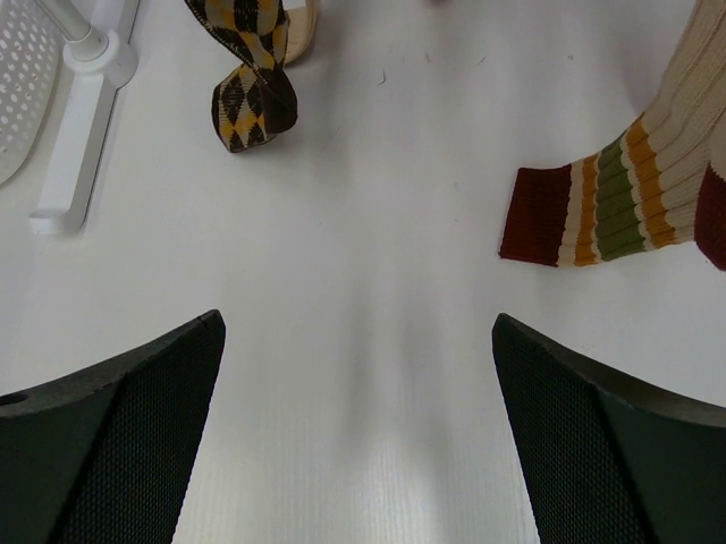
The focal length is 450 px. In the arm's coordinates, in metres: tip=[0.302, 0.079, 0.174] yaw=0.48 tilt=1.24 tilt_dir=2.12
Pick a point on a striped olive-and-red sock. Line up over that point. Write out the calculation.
Striped olive-and-red sock: pixel (607, 198)
Going straight down, the gripper lands at: (407, 380)
Error right in the image ≈ 0.126 m
Error up in the image ≈ 0.095 m
Image right, in the arm's axes = (cos(yaw), sin(yaw)) = (cos(0.48), sin(0.48)) = (0.887, 0.462)
Image up, in the arm's axes = (-sin(yaw), cos(yaw)) = (-0.462, 0.887)
Move = error right · image right + error up · image up = 0.126 · (0.887, 0.462) + 0.095 · (-0.462, 0.887) = (0.068, 0.142) m
Target = tip + move = (0.302, 0.079) + (0.068, 0.142) = (0.370, 0.221) m
Length of the move = √(0.068² + 0.142²) = 0.157 m
Lined up before the move (within 0.02 m)? 0.157 ≥ 0.02, so no
